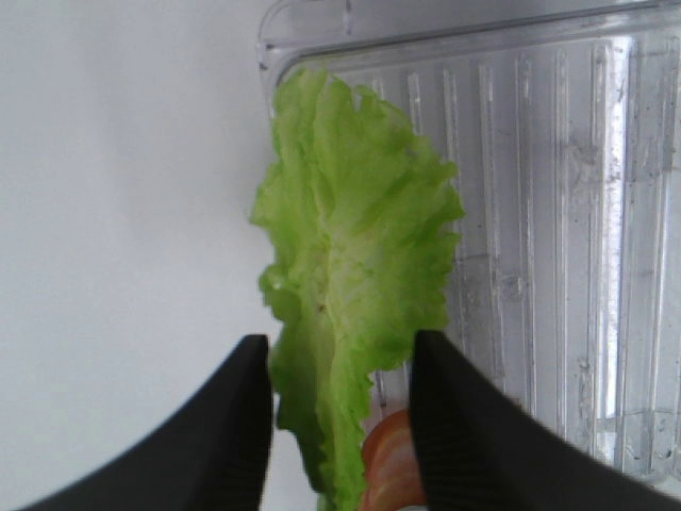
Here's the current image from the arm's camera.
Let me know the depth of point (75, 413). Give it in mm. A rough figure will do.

207

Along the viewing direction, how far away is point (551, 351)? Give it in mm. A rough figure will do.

194

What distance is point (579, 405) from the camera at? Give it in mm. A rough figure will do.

200

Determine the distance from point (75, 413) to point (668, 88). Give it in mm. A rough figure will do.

238

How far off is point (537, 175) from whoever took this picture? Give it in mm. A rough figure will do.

174

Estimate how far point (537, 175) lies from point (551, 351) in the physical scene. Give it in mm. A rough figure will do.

67

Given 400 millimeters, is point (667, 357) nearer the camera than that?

yes

